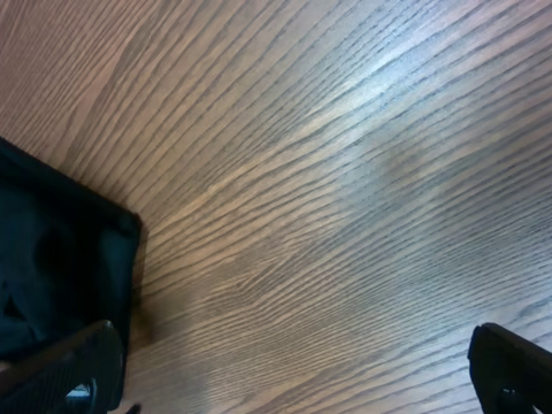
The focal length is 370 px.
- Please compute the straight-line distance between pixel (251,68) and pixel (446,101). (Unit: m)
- Looks like 0.120 m.
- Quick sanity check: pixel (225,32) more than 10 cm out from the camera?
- Yes
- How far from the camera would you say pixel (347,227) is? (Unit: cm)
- Looks like 24.2 cm.
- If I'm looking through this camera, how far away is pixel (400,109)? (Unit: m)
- I'd say 0.208 m.
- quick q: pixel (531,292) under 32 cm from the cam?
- Yes
